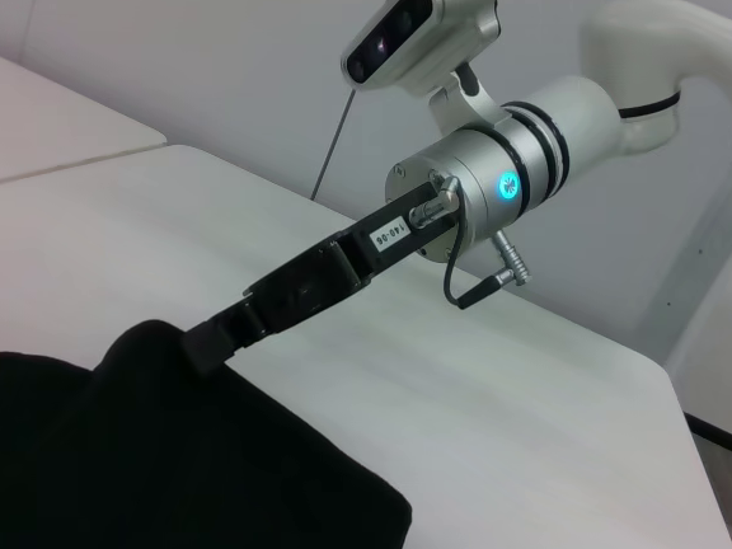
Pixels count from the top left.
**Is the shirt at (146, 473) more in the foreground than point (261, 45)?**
yes

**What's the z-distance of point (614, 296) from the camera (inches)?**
~33.5 in

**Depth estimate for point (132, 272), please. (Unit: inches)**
~21.2 in

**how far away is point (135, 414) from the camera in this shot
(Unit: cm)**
~38.7 cm

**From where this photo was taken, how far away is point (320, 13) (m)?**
~0.830 m

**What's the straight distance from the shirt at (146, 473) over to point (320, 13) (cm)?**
~60.5 cm

